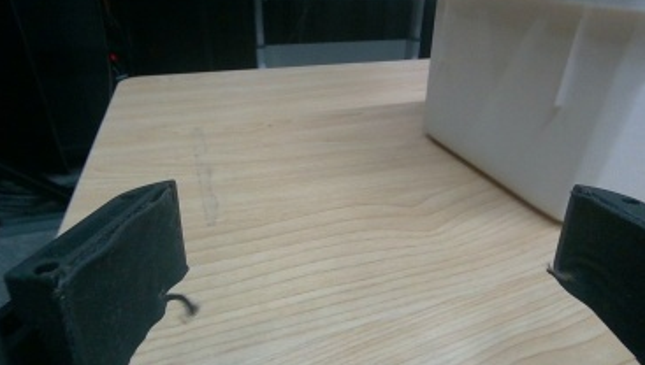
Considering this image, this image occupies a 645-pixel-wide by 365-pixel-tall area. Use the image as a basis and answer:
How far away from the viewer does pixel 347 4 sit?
1.36 m

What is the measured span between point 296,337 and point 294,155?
6.58 inches

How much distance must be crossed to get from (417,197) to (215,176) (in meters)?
0.14

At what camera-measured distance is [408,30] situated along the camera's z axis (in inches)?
59.19

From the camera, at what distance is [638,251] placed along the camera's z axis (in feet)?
0.22

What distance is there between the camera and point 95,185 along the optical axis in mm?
260

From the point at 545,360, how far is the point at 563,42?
157mm

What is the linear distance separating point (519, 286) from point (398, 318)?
64 millimetres

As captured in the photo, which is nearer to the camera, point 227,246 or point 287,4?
point 227,246

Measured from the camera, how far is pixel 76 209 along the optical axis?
0.24m

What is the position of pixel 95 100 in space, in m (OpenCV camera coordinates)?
(-0.674, -0.244, 1.152)

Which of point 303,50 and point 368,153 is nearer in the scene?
point 368,153

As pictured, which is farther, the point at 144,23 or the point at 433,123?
the point at 144,23

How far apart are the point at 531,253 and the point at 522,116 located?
8.5 centimetres

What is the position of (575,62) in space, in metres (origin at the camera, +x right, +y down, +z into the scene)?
(0.131, -0.062, 0.193)

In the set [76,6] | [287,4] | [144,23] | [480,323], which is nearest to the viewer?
[480,323]

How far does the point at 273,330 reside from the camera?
15.9 cm

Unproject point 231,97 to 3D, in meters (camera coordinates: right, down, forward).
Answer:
(-0.100, -0.094, 0.422)

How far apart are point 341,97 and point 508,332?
318 mm

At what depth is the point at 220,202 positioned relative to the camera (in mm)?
242

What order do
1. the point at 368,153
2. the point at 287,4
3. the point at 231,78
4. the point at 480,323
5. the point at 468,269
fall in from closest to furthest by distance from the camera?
the point at 480,323 < the point at 468,269 < the point at 368,153 < the point at 231,78 < the point at 287,4

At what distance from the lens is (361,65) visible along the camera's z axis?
1.820 ft

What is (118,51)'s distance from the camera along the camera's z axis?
3.802 feet
